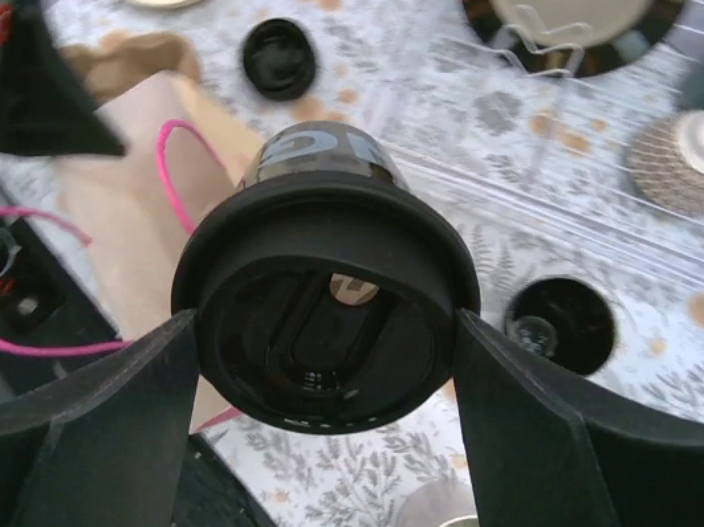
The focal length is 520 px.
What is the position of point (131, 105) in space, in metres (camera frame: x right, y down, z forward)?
(-0.158, -0.114, 0.364)

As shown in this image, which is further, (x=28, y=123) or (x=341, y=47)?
(x=341, y=47)

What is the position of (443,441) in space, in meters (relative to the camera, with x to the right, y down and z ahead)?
(0.092, 0.180, 0.533)

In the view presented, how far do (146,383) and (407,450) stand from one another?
1.550 feet

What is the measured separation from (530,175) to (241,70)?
357 millimetres

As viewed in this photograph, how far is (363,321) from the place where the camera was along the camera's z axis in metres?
0.14

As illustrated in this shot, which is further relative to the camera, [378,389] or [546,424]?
[378,389]

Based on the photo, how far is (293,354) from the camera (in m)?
0.15

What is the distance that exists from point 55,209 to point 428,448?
20.23 inches

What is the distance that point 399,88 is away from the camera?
0.64 m

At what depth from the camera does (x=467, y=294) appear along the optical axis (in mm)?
145

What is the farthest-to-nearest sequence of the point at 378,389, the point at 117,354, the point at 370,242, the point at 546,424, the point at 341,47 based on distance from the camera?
the point at 341,47, the point at 378,389, the point at 370,242, the point at 117,354, the point at 546,424

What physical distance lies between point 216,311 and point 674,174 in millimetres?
545

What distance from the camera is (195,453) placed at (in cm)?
54.3

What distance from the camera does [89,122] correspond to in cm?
32.3

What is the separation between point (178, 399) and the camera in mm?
121

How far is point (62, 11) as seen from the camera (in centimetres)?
69.0

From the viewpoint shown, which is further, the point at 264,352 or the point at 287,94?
the point at 287,94

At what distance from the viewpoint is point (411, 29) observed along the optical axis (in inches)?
25.79

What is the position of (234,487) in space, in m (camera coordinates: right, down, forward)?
(-0.121, 0.231, 0.532)

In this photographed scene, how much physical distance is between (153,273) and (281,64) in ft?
1.14

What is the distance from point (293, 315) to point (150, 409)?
46mm

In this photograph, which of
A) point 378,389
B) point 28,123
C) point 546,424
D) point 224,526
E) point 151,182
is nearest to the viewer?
point 546,424
